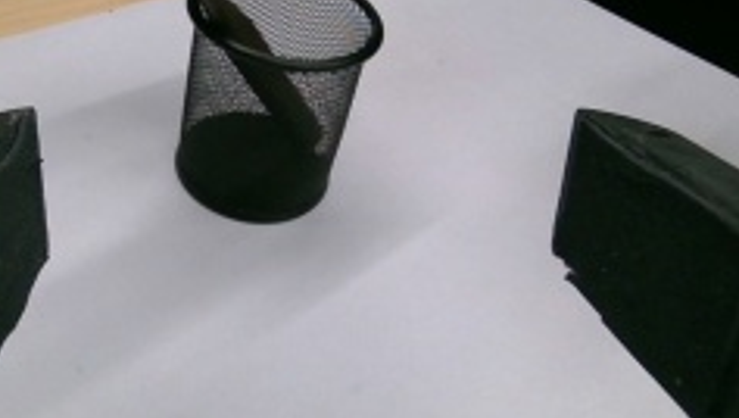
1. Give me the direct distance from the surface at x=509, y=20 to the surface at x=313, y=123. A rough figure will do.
33cm
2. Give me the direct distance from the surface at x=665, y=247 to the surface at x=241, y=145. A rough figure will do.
24cm
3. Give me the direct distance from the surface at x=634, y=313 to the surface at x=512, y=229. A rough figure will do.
29cm
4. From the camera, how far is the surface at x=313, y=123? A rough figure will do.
30cm
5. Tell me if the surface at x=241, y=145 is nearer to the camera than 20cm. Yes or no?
No
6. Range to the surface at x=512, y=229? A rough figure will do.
39cm
